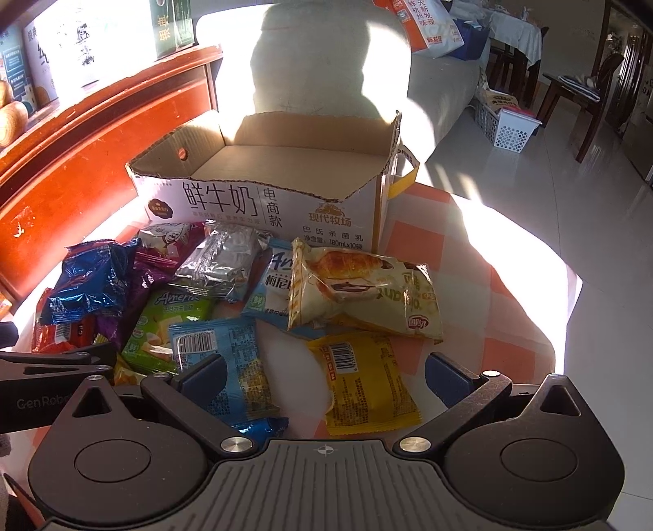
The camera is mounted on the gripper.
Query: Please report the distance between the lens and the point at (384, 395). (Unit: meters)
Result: 0.194m
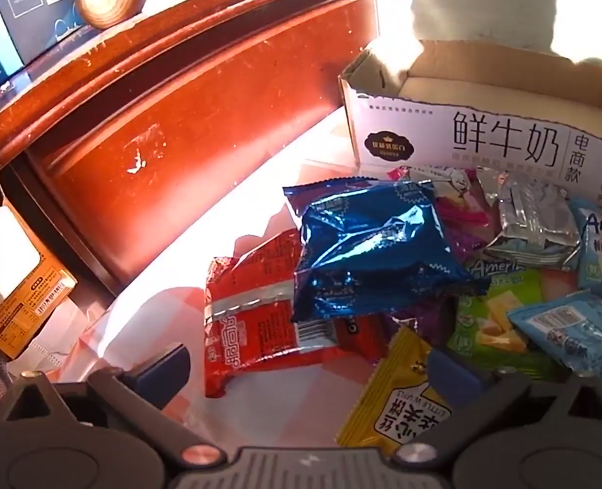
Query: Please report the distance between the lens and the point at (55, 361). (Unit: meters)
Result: 0.354m
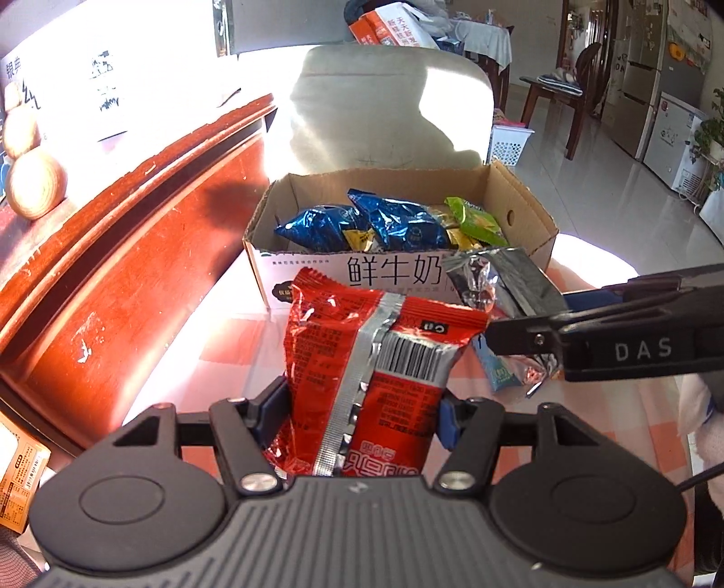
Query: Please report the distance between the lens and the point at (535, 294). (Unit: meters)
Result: 0.170m
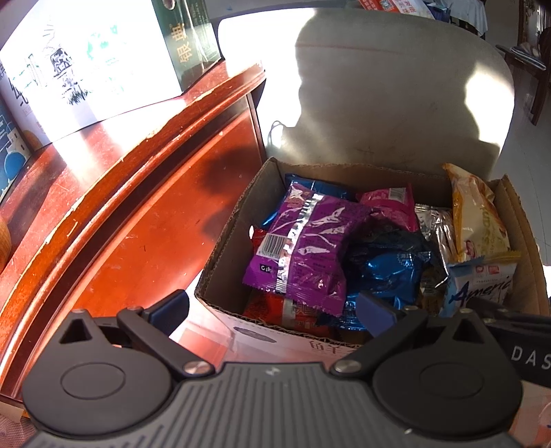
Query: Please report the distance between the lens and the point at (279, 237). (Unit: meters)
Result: 0.218m
